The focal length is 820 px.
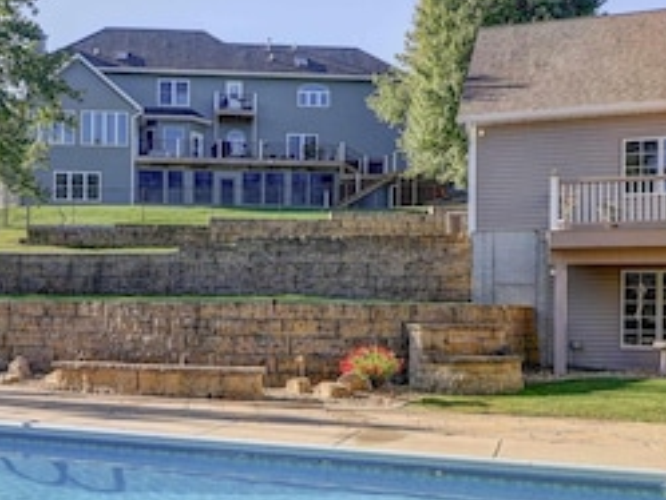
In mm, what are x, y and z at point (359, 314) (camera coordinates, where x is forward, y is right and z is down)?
(14000, 410, 1117)

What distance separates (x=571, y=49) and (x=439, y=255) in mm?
5987

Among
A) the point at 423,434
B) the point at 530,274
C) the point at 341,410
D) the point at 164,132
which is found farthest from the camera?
the point at 164,132

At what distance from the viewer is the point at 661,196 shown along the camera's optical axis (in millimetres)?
15964

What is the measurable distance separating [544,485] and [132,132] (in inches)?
1238

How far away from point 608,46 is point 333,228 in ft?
24.5

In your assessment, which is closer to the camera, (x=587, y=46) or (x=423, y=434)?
(x=423, y=434)

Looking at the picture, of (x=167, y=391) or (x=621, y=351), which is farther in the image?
(x=621, y=351)

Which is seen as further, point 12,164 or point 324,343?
point 12,164

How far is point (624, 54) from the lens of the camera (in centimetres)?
1947

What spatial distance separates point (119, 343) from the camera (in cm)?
1425

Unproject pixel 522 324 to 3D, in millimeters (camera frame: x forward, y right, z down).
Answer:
(15917, 3511, 1459)

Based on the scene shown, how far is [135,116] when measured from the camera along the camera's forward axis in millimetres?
36393

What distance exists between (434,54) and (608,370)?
15991 millimetres

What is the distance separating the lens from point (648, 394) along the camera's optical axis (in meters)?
12.9

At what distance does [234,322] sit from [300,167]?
82.4 ft

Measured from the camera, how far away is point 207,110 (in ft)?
130

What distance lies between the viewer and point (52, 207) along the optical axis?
32976 mm

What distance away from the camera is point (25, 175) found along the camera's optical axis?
22.0m

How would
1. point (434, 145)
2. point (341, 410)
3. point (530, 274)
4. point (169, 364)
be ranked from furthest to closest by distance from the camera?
point (434, 145), point (530, 274), point (169, 364), point (341, 410)

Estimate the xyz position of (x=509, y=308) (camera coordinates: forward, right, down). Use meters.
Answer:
(15.43, 3.16, 1.12)

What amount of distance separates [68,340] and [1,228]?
14.5m

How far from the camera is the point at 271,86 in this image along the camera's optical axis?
132ft
